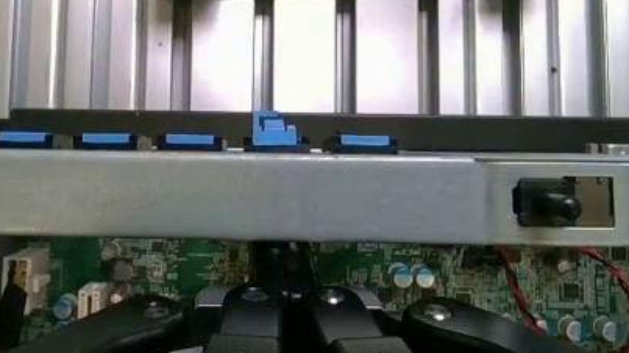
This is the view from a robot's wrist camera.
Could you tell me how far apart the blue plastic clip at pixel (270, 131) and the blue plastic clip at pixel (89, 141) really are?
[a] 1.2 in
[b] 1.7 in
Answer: b
